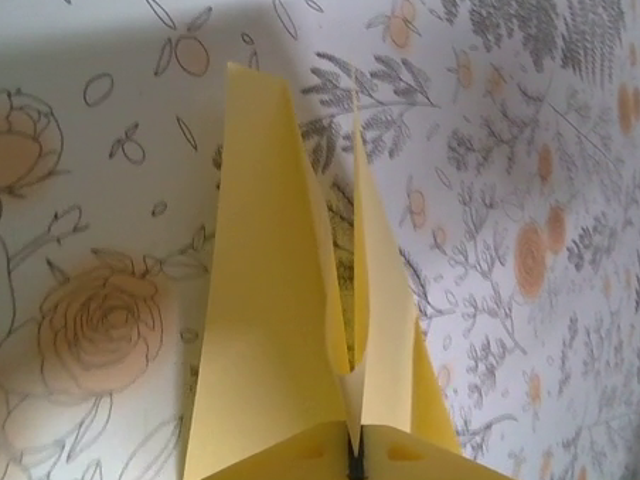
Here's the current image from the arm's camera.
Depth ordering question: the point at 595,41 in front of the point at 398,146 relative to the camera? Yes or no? no
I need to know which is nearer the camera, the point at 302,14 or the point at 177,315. Should be the point at 177,315.
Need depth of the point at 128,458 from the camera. Approximately 118 mm.
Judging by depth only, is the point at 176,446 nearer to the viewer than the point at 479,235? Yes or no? yes
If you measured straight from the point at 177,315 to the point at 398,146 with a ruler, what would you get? About 101 mm apart.
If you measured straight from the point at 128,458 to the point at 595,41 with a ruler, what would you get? I get 375 mm.
